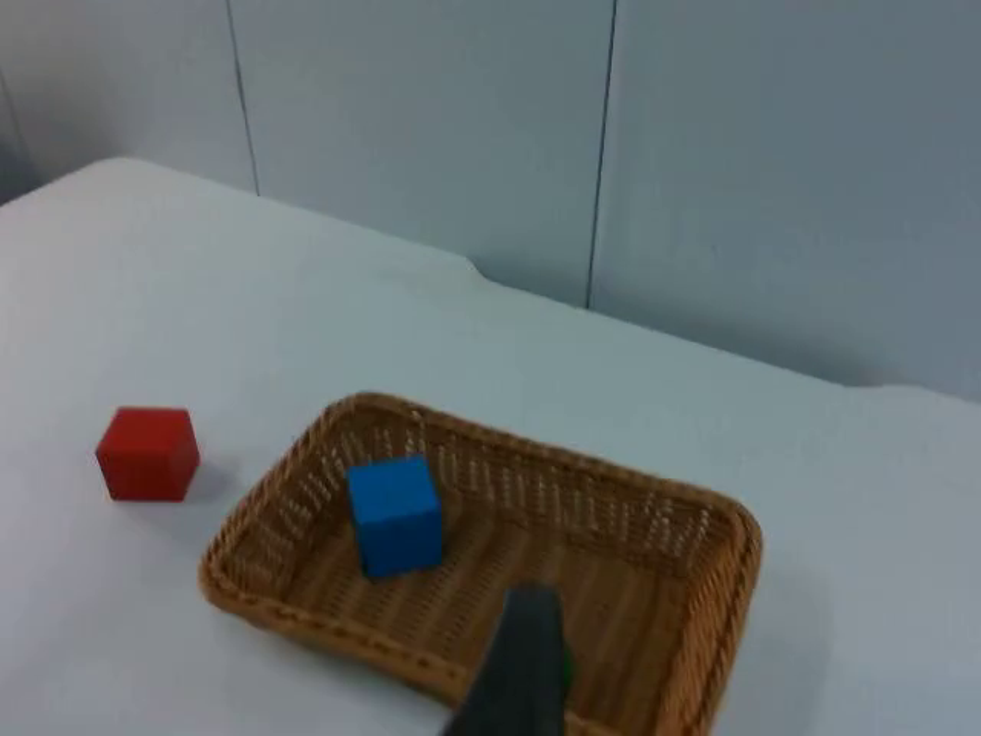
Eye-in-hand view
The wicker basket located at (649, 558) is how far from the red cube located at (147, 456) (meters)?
roughly 0.336m

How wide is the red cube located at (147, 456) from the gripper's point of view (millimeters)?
I'd estimate 69mm.

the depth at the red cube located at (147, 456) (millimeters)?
625mm from the camera.

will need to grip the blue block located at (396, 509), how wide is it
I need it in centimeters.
My estimate is 5.1cm.

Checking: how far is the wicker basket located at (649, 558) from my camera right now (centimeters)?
That's 59.1cm.

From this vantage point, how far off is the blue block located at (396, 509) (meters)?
Looks like 0.552m.

